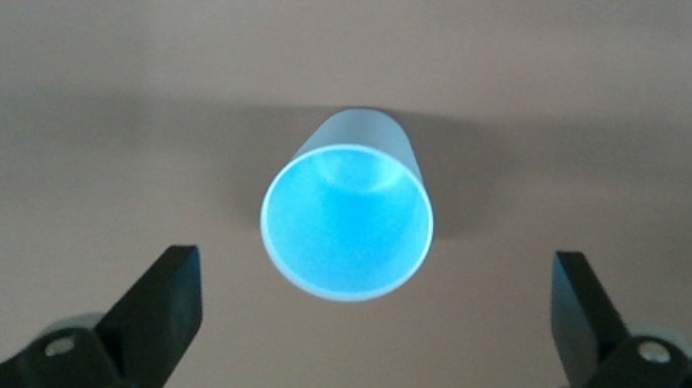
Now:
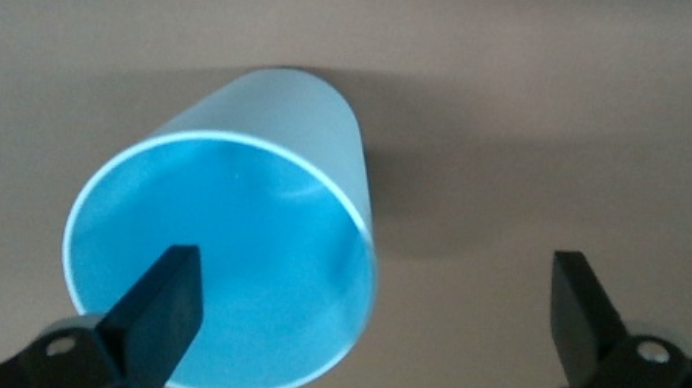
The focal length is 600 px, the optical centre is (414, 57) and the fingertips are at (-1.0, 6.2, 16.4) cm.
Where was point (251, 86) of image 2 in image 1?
[352, 120]
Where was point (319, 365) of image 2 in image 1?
[385, 284]
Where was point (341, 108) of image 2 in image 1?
[405, 138]
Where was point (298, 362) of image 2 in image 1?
[369, 284]
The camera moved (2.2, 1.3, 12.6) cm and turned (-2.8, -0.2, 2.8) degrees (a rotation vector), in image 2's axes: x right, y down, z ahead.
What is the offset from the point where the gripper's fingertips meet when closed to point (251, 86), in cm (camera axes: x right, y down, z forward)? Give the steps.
Match in image 1: (352, 120)
Lens distortion: small
With the camera's turn undone = (352, 120) rotated by (2.8, 0.2, -2.8) degrees = (357, 93)
Shift in x = 357 - 251 = 106 px
Pixels from centre = 357 - 414 = -57 px
Depth = (focal length × move right - pixels from centre × move ahead) / shift = (600 × 2.2 - (-57) × 12.6) / 106 = (1320 - (-718.2)) / 106 = 2038.2 / 106 = 19.2 cm
Right of the camera = (x - centre x) × depth / focal length = (251 - 414) × 19.2 / 600 = -5.2 cm
Down from the camera = (y - centre y) × depth / focal length = (86 - 57) × 19.2 / 600 = 0.9 cm
Offset = (right, down, depth) - fingertips = (-5.2, 0.9, 19.2) - (-1.0, 6.2, 16.4) = (-4.2, -5.3, 2.8) cm
If I closed now, would that point be between the fingertips? no
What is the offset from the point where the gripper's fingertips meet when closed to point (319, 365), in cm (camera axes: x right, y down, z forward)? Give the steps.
Match in image 1: (385, 284)
Lens distortion: small
With the camera's turn undone = (385, 284) rotated by (2.8, 0.2, -2.8) degrees = (398, 252)
Shift in y = 252 - 365 = -113 px
Pixels from centre = 252 - 57 = 195 px
Depth = (focal length × move down - pixels from centre × move ahead) / shift = (600 × 1.3 - 195 × 12.6) / (-113) = (780 - 2457) / (-113) = -1677 / (-113) = 14.8 cm
Right of the camera = (x - centre x) × depth / focal length = (319 - 414) × 14.8 / 600 = -2.3 cm
Down from the camera = (y - centre y) × depth / focal length = (365 - 57) × 14.8 / 600 = 7.6 cm
Offset = (right, down, depth) - fingertips = (-2.3, 7.6, 14.8) - (-1.0, 6.2, 16.4) = (-1.3, 1.4, -1.6) cm
If I closed now, would that point be between the fingertips? maybe
